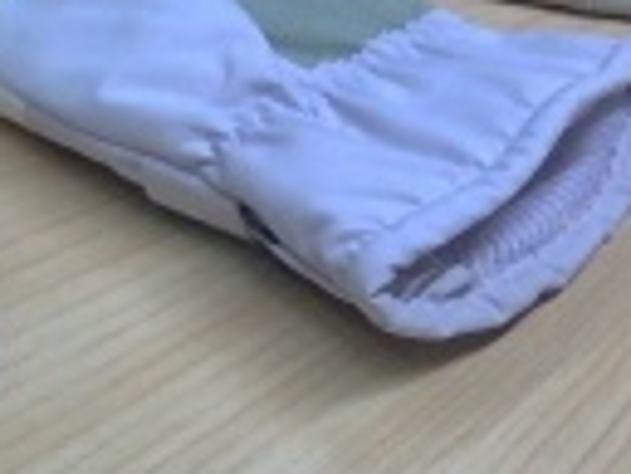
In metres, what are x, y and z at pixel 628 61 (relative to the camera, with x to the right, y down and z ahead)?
(0.064, -0.036, 0.211)

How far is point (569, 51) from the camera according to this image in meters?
0.217

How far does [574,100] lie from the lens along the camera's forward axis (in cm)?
19.9

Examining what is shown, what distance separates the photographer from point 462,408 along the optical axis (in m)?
0.187

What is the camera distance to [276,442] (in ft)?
0.592

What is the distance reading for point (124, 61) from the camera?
22.8 centimetres

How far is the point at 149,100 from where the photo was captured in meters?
0.218

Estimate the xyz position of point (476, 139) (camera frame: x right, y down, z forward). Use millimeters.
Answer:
(30, -18, 195)

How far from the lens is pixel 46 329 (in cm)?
20.3

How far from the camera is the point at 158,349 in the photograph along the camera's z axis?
0.650ft

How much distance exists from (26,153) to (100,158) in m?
0.036

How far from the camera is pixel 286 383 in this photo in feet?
0.627

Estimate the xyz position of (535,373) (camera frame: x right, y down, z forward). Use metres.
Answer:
(0.040, 0.025, 0.194)

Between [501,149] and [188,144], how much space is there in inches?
2.42

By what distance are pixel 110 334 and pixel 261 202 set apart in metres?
0.038

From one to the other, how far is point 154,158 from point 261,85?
1.03 inches

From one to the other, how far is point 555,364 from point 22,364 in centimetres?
9.6
